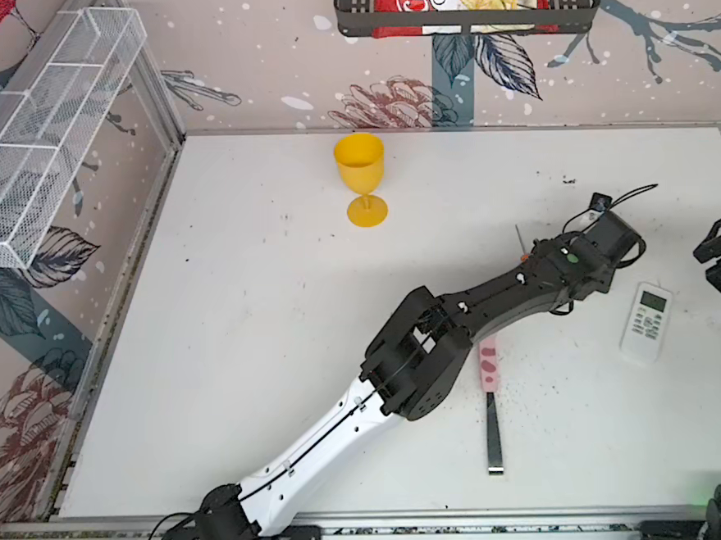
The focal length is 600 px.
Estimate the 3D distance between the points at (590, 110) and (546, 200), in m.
0.260
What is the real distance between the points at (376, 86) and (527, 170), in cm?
34.6
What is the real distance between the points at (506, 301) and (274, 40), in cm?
68.9
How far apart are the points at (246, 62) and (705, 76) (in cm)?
90.4
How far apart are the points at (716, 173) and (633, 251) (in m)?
0.461
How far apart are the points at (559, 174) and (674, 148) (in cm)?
25.5
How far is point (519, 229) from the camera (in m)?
1.077
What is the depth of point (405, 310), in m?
0.668
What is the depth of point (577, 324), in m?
0.949
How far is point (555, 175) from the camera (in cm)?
115.4
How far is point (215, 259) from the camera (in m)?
1.046
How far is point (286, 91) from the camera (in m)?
1.208
